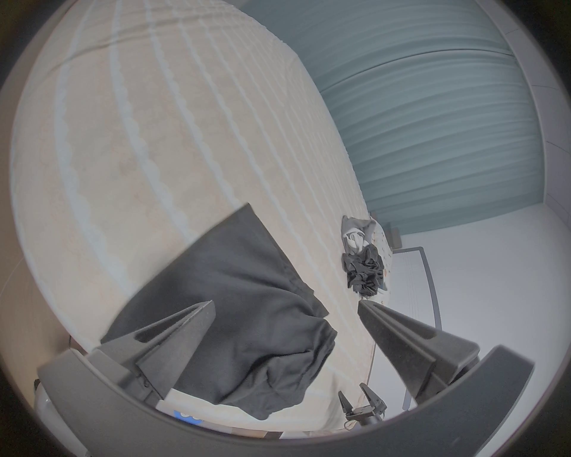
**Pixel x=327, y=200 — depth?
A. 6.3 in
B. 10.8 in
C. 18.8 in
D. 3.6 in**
C. 18.8 in

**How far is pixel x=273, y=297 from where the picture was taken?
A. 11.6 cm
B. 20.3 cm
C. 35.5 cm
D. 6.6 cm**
B. 20.3 cm

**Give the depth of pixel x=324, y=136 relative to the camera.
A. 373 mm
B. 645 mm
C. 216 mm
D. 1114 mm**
B. 645 mm

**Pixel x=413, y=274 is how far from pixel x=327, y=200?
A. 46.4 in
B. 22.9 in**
A. 46.4 in

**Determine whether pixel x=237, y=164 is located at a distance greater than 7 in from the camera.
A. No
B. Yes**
B. Yes

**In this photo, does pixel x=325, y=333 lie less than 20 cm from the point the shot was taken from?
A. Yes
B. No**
B. No

